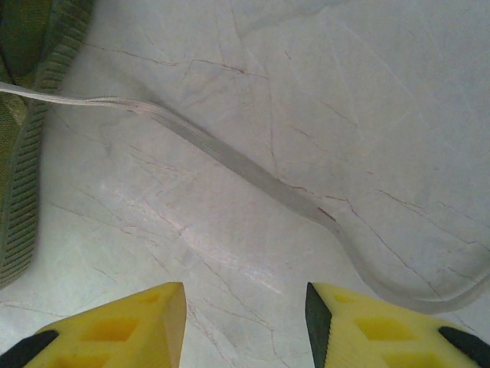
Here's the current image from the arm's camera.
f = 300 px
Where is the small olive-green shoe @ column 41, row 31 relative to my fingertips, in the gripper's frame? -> You'd move 91 millimetres to the left, 75 millimetres up and 81 millimetres forward.
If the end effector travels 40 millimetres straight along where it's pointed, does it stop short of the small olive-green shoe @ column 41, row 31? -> Yes.
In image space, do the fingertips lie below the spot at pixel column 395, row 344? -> No.
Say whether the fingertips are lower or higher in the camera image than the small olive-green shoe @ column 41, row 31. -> In the camera image, the fingertips appear lower than the small olive-green shoe @ column 41, row 31.
